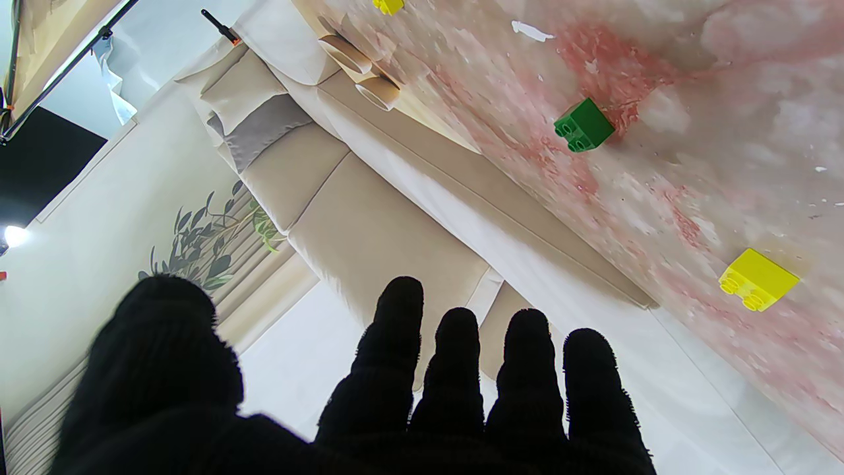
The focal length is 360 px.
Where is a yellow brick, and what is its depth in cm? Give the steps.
Location: (758, 278)
Edges: (742, 303), (772, 261)
Size in pixels = sqrt((772 - 742)^2 + (303 - 261)^2) = 52 px
Real size ≈ 3.6 cm
Depth = focal length * real size / size in pixels = 360 * 3.6 / 52 = 24.9 cm
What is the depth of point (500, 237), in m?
0.564
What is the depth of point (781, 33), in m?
0.128
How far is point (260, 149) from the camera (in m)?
0.772
